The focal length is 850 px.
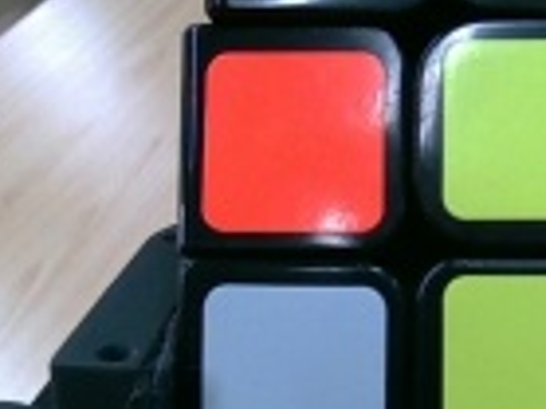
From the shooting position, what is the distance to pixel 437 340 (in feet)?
0.245

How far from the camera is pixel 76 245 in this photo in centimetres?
36.1

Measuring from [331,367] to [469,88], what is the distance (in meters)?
0.028

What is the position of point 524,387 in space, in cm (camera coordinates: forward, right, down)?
(7.3, 2.2, 1.6)

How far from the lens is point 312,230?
0.078m

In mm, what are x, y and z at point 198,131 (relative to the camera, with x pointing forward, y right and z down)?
(80, -6, -6)

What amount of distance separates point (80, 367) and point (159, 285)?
1.7cm

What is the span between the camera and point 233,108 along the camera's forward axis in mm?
79

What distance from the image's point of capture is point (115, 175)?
0.397 meters

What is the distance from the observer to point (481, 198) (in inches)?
2.96

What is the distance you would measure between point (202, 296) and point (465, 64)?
0.104 ft

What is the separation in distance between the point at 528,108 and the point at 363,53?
0.051 feet

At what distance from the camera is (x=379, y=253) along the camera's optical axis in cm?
7.7

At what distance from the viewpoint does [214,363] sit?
7.9cm

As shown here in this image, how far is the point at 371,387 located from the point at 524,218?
2.1 centimetres

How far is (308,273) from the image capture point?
0.077m

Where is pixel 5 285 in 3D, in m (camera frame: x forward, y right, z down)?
(0.359, -0.105, 0.033)

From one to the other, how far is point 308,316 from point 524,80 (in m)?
0.029
